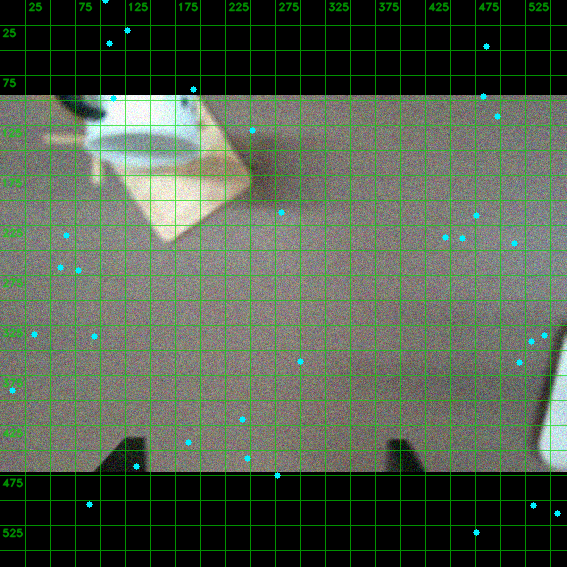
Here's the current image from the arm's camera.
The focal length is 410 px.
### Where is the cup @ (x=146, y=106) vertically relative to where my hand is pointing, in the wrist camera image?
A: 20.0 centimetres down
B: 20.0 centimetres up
B

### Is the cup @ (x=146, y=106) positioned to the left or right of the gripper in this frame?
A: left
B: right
A

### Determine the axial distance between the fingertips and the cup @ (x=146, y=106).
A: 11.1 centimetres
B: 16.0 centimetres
B

